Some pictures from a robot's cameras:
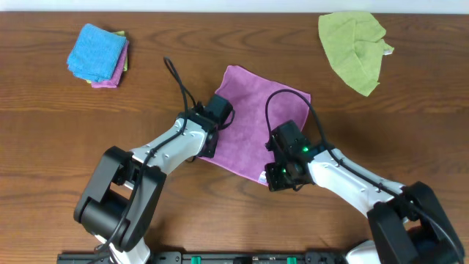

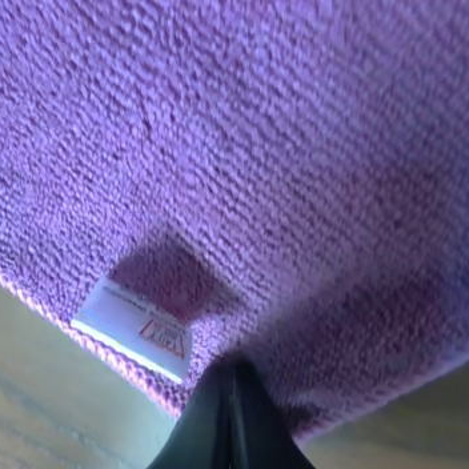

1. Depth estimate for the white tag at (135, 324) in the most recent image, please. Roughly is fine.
About 0.09 m.
